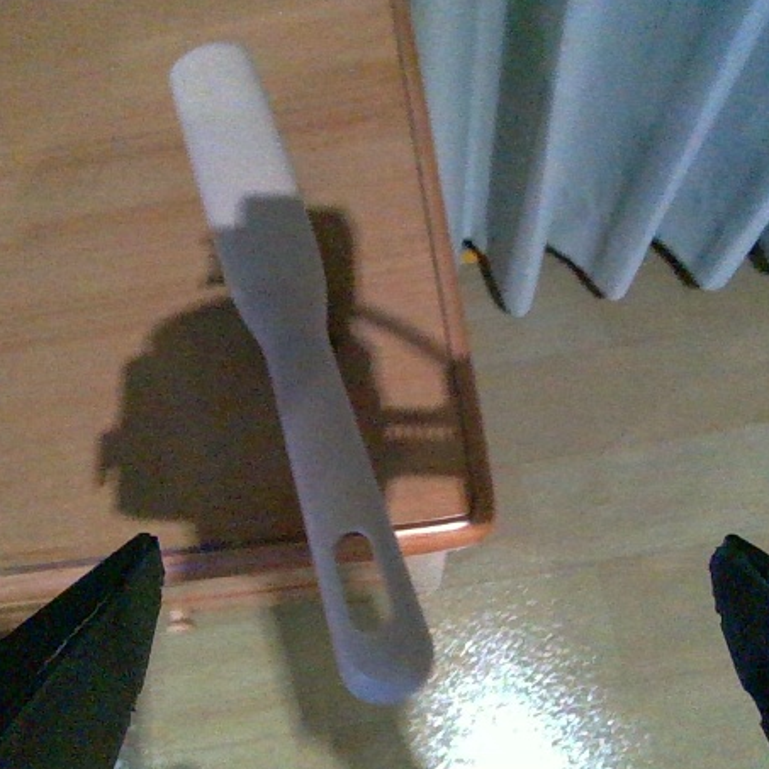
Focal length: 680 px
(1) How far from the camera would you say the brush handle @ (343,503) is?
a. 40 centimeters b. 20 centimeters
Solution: b
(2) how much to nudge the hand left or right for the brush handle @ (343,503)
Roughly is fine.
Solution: left by 2 centimeters
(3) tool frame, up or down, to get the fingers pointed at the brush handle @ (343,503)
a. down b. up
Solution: a
